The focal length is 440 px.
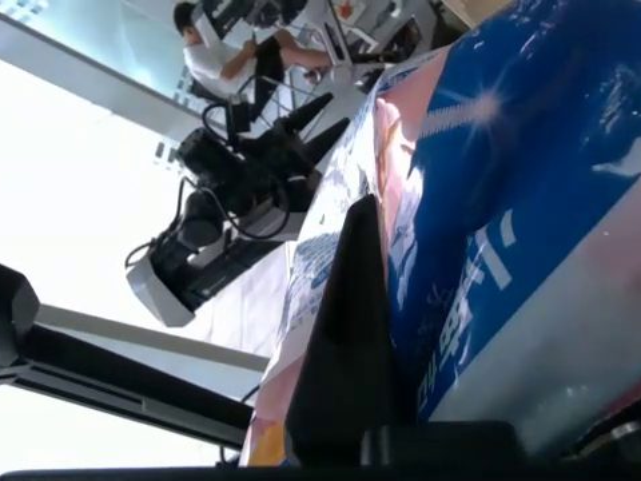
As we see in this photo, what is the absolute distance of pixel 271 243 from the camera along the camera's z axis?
0.667 m

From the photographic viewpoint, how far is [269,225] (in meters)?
0.649

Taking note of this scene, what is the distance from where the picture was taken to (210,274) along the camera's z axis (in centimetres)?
71.8

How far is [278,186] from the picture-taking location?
2.038 ft

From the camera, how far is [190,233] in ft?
2.173

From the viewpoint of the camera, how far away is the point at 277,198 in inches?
24.83

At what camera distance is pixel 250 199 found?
63.6 centimetres

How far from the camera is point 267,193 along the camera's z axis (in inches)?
24.90

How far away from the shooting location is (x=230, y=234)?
68.3 centimetres
